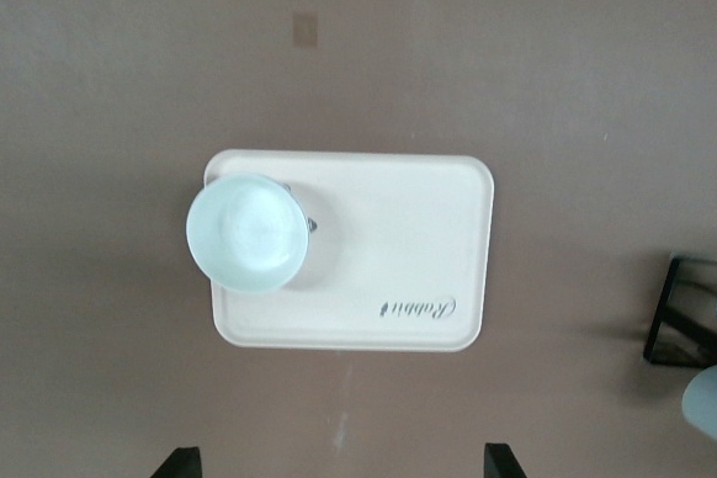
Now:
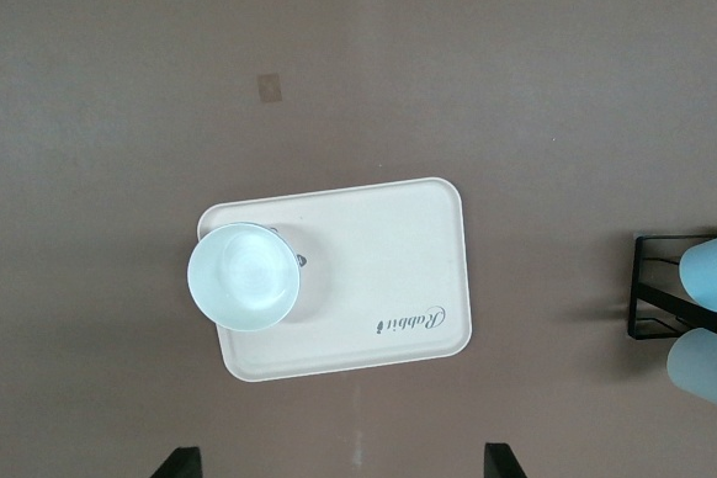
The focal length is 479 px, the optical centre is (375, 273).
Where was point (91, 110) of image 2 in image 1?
[105, 23]
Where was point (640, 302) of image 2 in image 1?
[663, 326]
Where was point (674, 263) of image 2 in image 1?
[710, 290]
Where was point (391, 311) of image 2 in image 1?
[398, 293]
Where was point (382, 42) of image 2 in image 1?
out of view
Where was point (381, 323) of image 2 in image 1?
[386, 305]
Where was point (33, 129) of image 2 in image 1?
[38, 34]
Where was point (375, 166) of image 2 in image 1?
[407, 135]
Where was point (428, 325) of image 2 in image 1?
[435, 315]
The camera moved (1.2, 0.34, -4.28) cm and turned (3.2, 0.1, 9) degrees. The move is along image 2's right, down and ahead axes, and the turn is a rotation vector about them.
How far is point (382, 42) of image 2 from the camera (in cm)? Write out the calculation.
Same point in image 1: out of view, so can't triangulate
Estimated depth ≈ 52.1 cm
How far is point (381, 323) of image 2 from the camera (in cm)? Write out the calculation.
Same point in image 1: (386, 305)
Lens distortion: small
With the camera's turn undone = (386, 305) rotated by (-3.2, -0.1, -9) degrees = (392, 330)
Shift in x = 392 − 381 = 11 px
Pixels from centre = 392 − 375 = 17 px
Depth = (focal length × move right − pixels from centre × move ahead) / shift = (479 × 1.2 − 17 × (-4.28)) / 11 = (574.8 − (-72.76)) / 11 = 647.56 / 11 = 58.9 cm
